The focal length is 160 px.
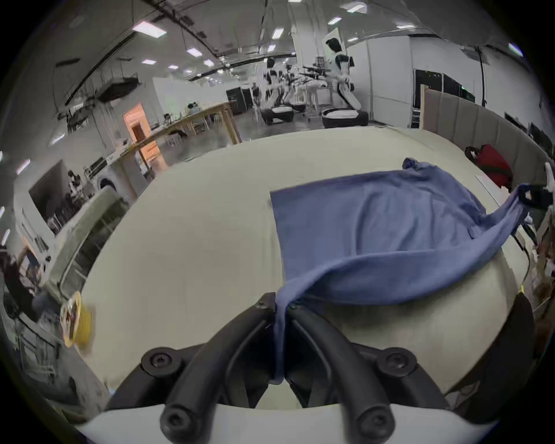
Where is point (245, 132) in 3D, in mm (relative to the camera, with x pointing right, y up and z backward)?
(-715, 2008, -3269)

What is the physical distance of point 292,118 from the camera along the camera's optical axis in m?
3.23

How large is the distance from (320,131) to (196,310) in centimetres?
99.6

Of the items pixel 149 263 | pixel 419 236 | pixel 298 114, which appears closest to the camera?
pixel 419 236

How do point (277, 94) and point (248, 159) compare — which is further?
point (277, 94)

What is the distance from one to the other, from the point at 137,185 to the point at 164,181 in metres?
1.80

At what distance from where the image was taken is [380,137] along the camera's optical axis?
68.9 cm

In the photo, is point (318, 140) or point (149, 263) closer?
point (149, 263)

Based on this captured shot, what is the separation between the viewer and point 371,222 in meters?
0.30

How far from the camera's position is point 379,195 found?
0.35m

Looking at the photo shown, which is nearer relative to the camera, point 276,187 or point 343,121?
point 276,187

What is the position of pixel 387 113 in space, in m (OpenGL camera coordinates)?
(1.959, 1.949, -2.070)

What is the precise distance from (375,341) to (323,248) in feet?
0.59

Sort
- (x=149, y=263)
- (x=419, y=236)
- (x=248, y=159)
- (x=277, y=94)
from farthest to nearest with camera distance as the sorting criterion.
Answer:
(x=277, y=94)
(x=248, y=159)
(x=149, y=263)
(x=419, y=236)

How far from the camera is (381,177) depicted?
392 mm

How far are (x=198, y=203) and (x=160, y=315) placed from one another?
0.36 m

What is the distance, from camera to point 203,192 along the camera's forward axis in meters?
0.56

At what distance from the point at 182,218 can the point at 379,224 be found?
0.53 meters

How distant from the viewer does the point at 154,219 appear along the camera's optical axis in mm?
507

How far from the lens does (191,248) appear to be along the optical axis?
36.1cm

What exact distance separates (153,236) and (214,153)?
2.230 ft

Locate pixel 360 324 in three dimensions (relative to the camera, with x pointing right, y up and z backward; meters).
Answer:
(0.120, -0.149, -0.191)

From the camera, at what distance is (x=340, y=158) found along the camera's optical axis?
0.55m
